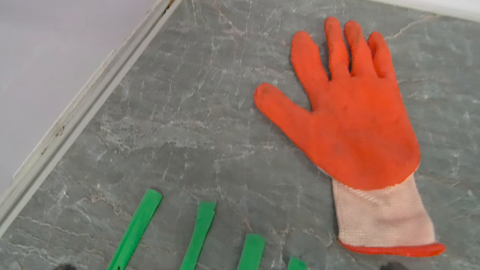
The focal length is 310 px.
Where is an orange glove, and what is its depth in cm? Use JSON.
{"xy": [356, 137], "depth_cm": 26.7}
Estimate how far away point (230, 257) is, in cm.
22.3
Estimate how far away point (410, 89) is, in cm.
30.4
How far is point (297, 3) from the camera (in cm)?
39.0
